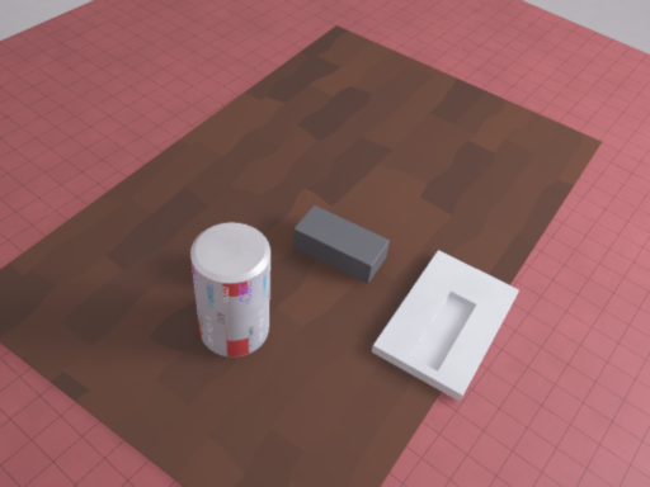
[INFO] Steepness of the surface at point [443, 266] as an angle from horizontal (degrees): 0
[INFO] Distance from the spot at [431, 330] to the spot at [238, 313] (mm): 203
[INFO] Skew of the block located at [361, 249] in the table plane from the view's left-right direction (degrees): 30
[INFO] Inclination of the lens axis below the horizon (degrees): 49
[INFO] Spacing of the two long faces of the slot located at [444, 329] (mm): 30
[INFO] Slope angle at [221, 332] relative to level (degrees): 90
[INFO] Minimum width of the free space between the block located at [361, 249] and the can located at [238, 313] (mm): 88
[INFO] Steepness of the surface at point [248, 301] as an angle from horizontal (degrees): 90
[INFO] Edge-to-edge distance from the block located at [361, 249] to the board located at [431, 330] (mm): 43
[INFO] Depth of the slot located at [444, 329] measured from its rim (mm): 9
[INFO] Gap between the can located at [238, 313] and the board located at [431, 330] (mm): 101
